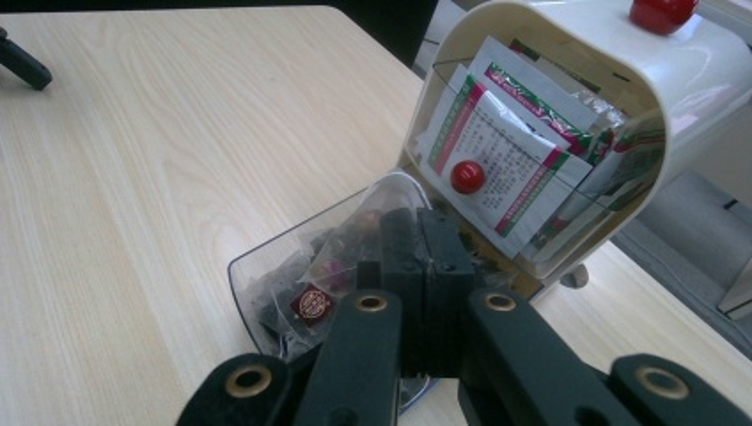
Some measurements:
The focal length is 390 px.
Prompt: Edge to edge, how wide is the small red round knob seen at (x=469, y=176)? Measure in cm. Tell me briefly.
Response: The width across the small red round knob seen at (x=469, y=176) works out to 1.6 centimetres.

